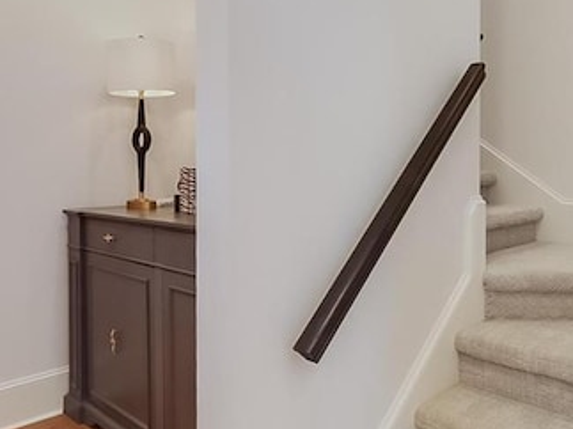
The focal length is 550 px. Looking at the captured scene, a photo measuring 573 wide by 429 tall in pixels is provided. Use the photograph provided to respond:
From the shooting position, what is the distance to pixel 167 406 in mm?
2057

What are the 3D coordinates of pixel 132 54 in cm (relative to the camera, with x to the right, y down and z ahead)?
(-71, -74, 249)

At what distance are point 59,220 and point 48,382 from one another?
0.76 metres

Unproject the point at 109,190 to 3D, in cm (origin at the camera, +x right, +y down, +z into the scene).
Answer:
(-91, -13, 282)

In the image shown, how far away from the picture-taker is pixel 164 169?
3.02 metres

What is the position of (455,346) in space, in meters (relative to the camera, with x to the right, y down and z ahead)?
(0.53, 0.41, 1.76)

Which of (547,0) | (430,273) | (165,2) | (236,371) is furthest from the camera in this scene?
(165,2)

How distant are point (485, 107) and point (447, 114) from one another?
1.30m

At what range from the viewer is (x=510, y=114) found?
265 centimetres

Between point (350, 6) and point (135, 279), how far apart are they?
1360mm

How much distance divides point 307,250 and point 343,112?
366 mm

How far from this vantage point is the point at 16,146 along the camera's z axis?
97.3 inches

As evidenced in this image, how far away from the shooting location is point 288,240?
129cm

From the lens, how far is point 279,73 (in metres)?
1.24

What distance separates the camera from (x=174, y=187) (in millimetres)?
3022

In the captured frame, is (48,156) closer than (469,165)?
No

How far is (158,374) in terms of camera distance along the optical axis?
2092mm

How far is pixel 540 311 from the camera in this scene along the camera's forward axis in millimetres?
1852

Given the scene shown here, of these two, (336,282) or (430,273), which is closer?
(336,282)

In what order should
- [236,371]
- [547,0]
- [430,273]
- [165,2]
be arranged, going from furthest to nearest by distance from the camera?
[165,2], [547,0], [430,273], [236,371]

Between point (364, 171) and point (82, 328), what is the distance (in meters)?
1.71

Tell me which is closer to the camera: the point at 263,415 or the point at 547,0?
the point at 263,415

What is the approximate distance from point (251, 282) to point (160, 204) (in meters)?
1.71
